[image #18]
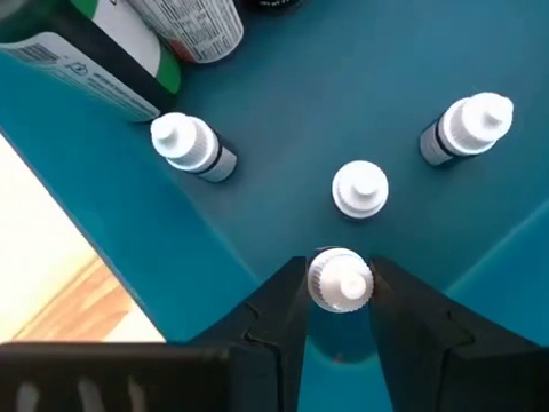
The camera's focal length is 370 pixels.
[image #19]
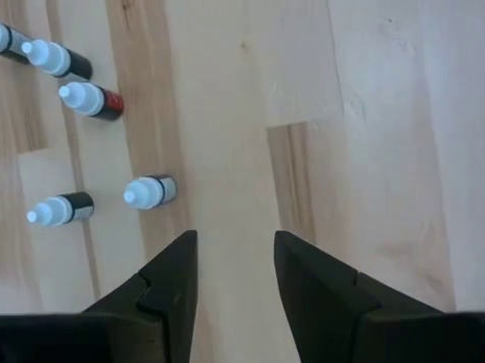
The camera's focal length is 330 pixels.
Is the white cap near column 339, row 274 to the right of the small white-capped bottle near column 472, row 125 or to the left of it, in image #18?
left
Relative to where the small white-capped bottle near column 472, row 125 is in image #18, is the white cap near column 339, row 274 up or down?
down
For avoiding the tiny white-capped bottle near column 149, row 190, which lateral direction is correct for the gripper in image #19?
right
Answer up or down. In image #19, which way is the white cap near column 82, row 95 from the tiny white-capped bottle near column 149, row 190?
up
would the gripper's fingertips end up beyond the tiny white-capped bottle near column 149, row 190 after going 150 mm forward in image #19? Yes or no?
Yes
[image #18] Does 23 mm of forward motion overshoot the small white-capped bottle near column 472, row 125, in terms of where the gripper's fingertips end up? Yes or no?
Yes
